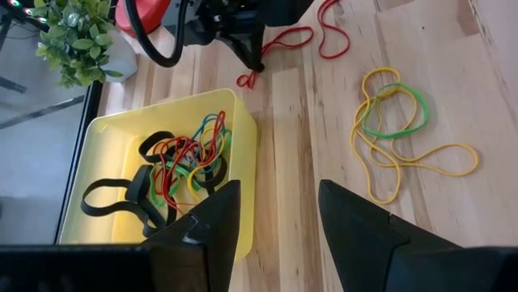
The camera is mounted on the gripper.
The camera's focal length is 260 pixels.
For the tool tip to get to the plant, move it 28 cm left, 7 cm up and 31 cm forward.
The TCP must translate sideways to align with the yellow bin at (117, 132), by 24 cm left.
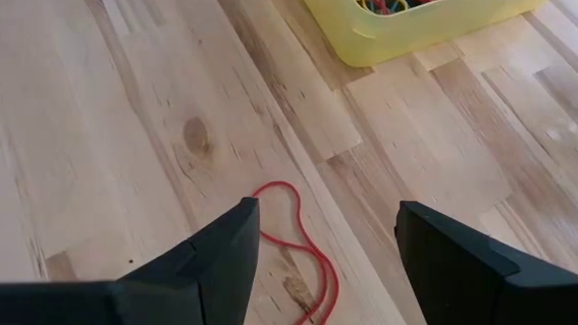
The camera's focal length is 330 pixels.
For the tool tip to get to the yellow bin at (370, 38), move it 4 cm right, 5 cm up and 15 cm forward.
